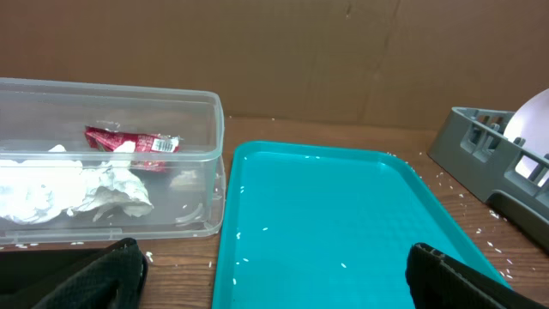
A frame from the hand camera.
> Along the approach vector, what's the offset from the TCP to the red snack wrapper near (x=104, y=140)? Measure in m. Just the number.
0.278
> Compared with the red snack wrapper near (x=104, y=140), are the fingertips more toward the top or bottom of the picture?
bottom
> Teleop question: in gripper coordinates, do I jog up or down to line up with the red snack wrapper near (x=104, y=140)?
down
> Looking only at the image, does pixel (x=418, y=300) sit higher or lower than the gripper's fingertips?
lower
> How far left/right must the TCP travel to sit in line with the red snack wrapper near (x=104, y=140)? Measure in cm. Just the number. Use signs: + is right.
-23.4
